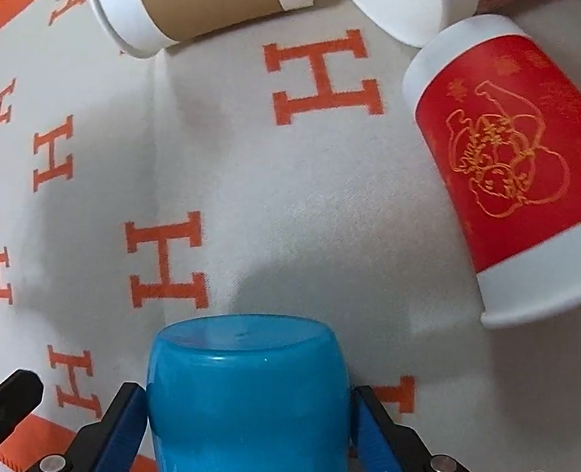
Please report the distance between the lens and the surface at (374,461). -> Estimated at 9.0 centimetres.
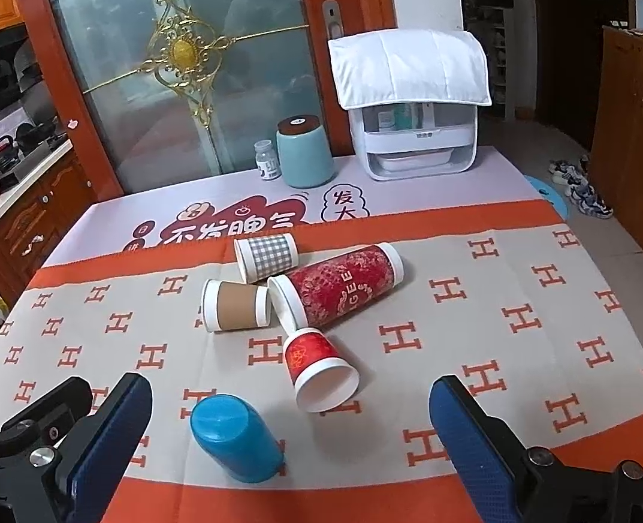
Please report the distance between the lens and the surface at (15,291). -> Estimated at 126.9 centimetres.
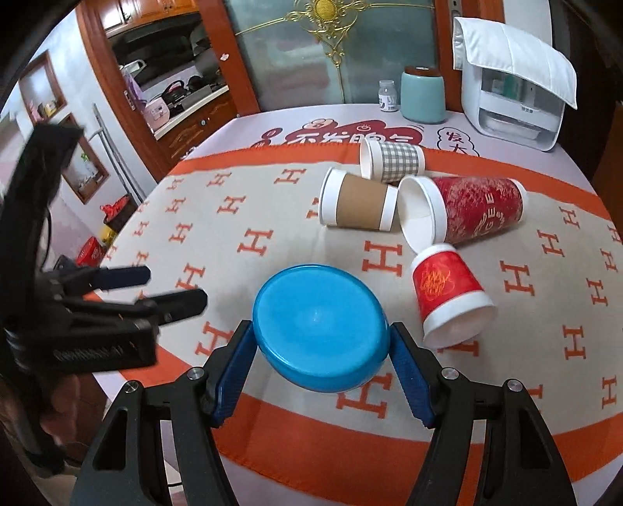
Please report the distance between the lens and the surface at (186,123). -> Estimated at 127.8 centimetres.
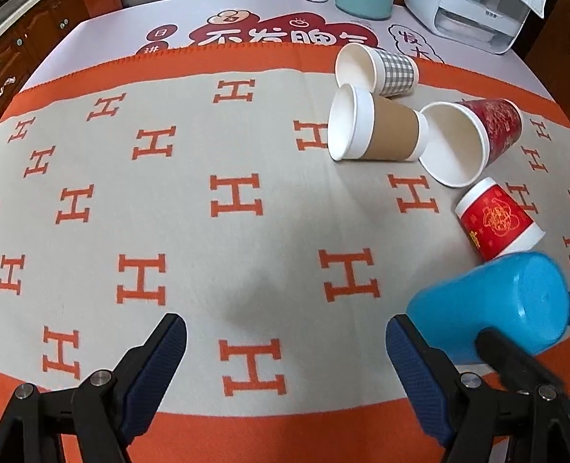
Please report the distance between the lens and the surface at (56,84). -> Estimated at 36.3 centimetres.
